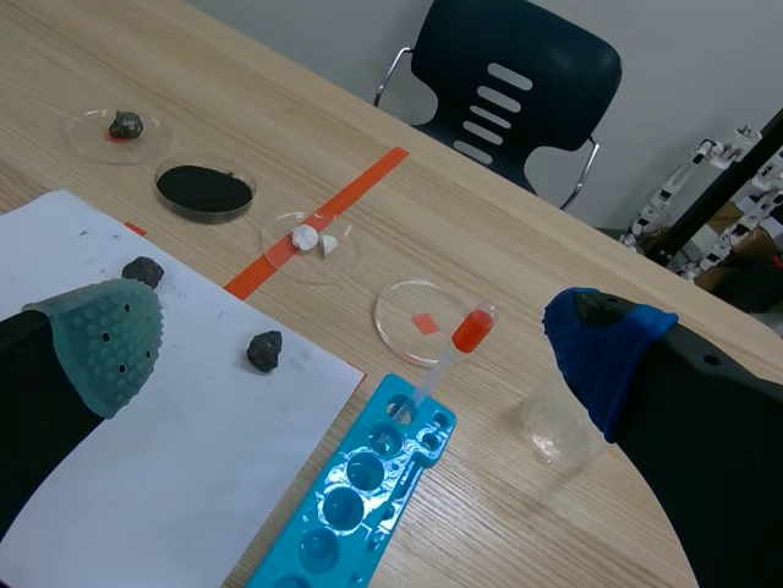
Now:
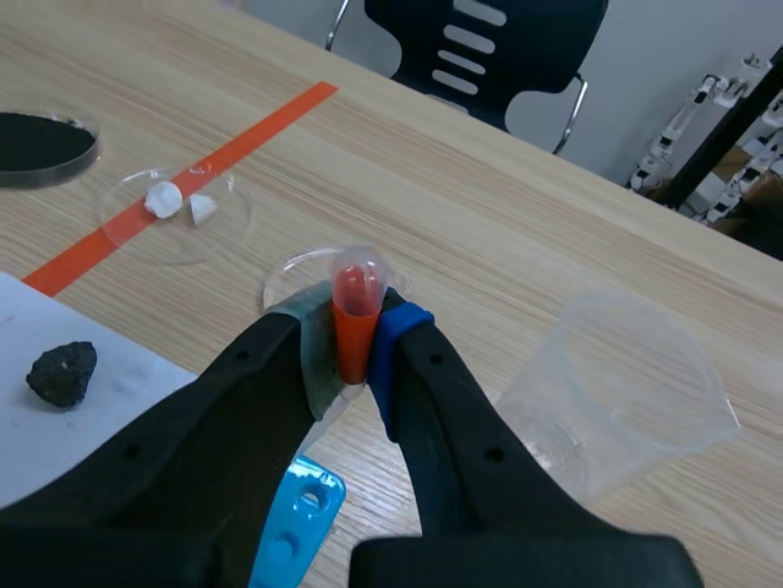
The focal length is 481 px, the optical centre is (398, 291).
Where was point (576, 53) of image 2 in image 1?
[591, 119]
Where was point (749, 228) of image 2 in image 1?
[738, 278]
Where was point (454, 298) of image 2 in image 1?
[499, 321]
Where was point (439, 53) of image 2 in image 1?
[471, 108]
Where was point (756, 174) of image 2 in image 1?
[746, 230]
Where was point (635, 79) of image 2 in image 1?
[641, 136]
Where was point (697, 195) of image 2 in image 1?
[692, 244]
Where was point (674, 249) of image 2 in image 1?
[660, 296]
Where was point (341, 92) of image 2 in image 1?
[411, 156]
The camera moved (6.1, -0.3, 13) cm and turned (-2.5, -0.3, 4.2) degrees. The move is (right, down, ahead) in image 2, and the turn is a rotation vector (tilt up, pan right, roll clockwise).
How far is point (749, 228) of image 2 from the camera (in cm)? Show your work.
In image 1: (738, 278)
Lens distortion: small
Corrected for the turn = (738, 278) rotated by (2.5, 0.3, -4.2) degrees = (740, 232)
Disparity in x = 740 - 749 = -9 px, too small to triangulate
Depth ≈ 173.9 cm
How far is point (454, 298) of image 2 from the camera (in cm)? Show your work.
In image 1: (499, 321)
Lens distortion: small
Corrected for the turn = (499, 321) rotated by (2.5, 0.3, -4.2) degrees = (503, 292)
Disparity in x = 503 - 454 = 49 px
Pixels from centre = 503 - 398 = 105 px
Depth = (focal length × move right - pixels from centre × move ahead) / disparity = (481 × 6.1 - 105 × 13) / 49 = (2934.1 - 1365) / 49 = 1569.1 / 49 = 32.0 cm
